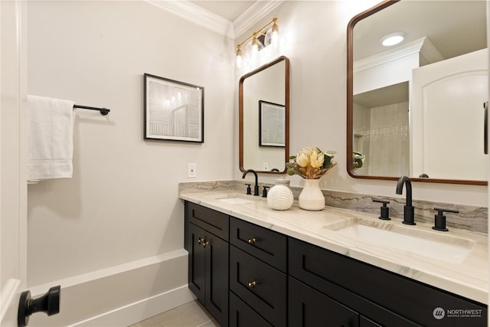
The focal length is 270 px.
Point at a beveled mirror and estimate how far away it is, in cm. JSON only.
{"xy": [266, 117], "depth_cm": 196.5}
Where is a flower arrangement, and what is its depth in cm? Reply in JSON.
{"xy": [311, 163], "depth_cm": 139.5}
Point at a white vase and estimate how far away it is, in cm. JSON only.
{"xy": [311, 196], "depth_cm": 141.4}
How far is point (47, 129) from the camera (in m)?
1.436
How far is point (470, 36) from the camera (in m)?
1.079
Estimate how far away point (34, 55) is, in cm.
146.6
